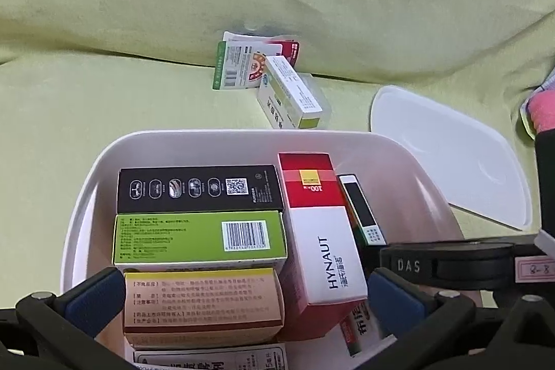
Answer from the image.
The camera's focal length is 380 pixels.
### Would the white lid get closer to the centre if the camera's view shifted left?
no

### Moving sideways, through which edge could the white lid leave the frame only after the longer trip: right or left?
left

